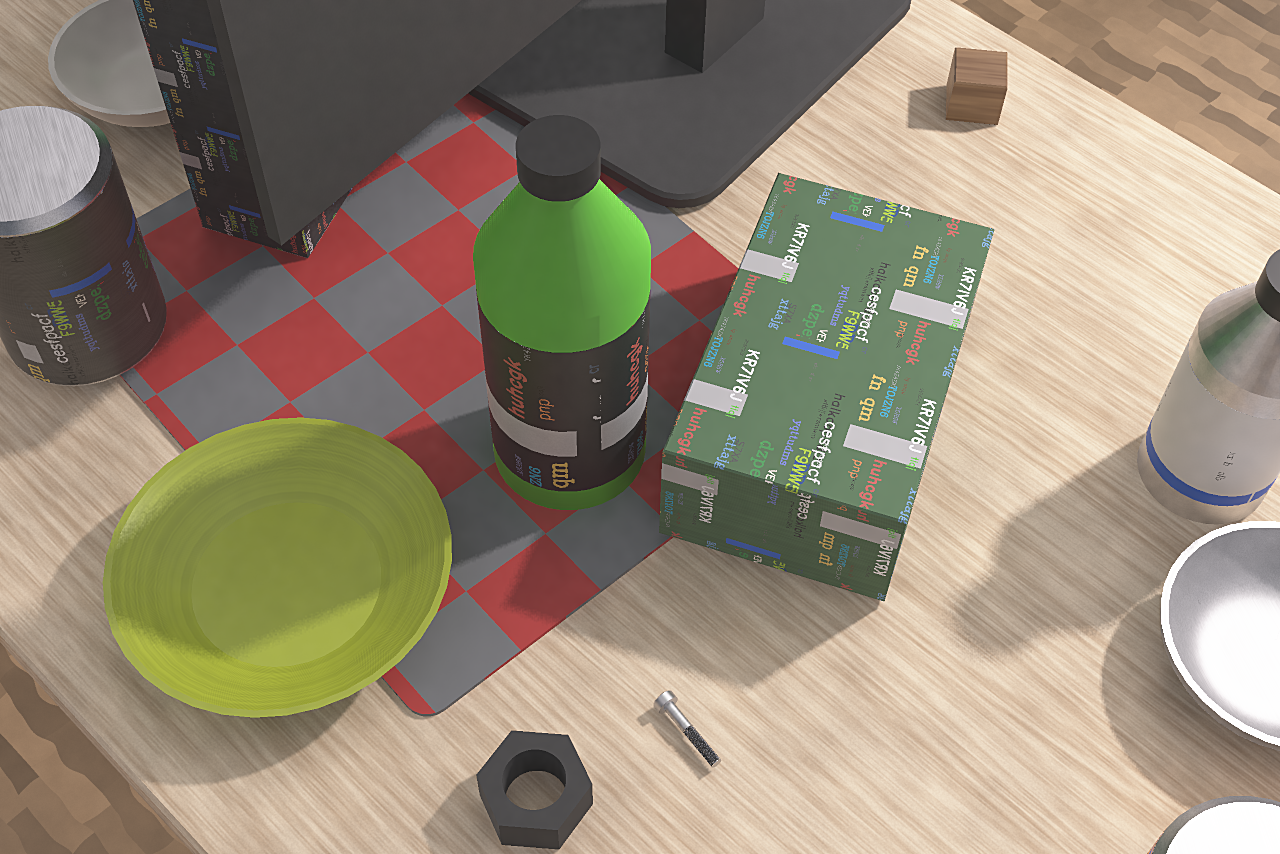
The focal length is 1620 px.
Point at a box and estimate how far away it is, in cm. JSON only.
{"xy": [823, 385], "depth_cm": 66.9}
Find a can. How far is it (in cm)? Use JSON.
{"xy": [71, 253], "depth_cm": 67.3}
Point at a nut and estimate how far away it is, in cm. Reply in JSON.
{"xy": [521, 761], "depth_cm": 63.0}
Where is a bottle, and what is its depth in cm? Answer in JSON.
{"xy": [564, 323], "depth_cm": 60.1}
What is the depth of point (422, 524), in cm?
68.2
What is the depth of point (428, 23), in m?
0.678
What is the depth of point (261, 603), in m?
0.675
